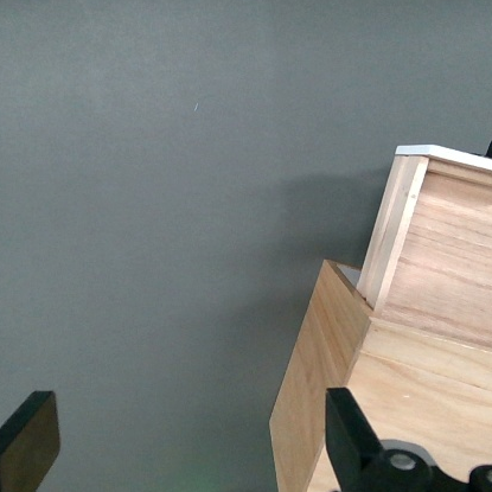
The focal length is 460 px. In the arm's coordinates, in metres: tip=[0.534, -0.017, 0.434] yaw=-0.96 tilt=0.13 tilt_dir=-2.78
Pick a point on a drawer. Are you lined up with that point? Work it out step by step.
Drawer: at (480, 263)
Spot straight below the gripper: (225, 221)
Offset right in the picture: about 0.271 m
Offset up in the picture: about -0.031 m
Picture right, in the arm's axes = (cos(yaw), sin(yaw)) = (cos(-0.96), sin(-0.96)) = (0.574, -0.819)
Picture up, in the arm's axes = (-sin(yaw), cos(yaw)) = (0.819, 0.574)
Move = offset right * picture right + offset up * picture up = 0.271 * (0.574, -0.819) + (-0.031) * (0.819, 0.574) = (0.130, -0.240) m
Target = tip + move = (0.534, -0.017) + (0.130, -0.240) = (0.664, -0.257) m
Distance to move = sqrt(0.130^2 + (-0.240)^2) = 0.273 m
Lined up (within 0.02 m)? 0.273 >= 0.02, so no
